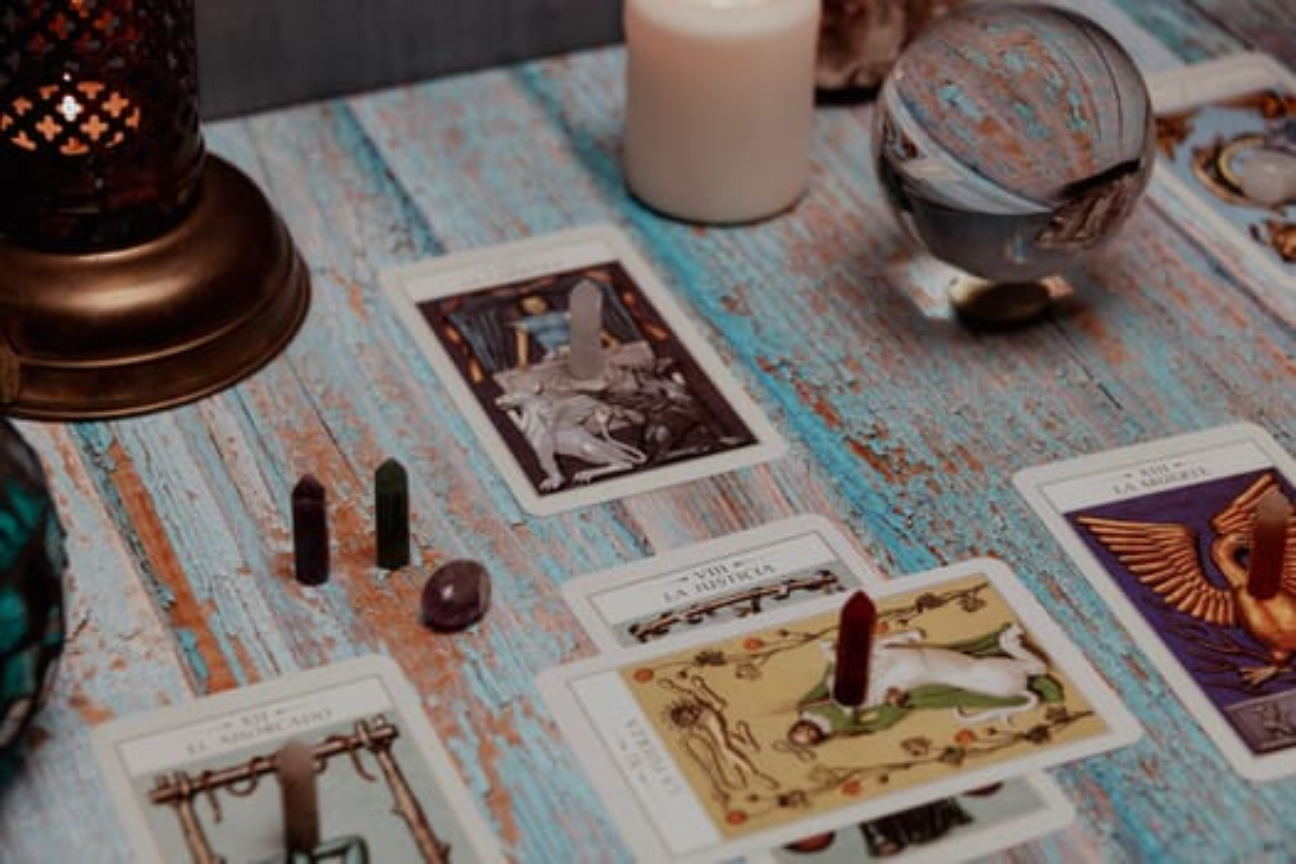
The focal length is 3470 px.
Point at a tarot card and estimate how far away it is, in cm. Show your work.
Location: (576, 369)
Edges: (398, 270), (773, 457)
Size in pixels = √((773 - 398)² + (457 - 270)²) = 419 px
Real size ≈ 12.2 cm
Distance = focal length · real size / size in pixels = 3470 · 12.2 / 419 = 101.0 cm
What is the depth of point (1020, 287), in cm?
104.3
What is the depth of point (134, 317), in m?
0.978
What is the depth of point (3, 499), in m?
0.846
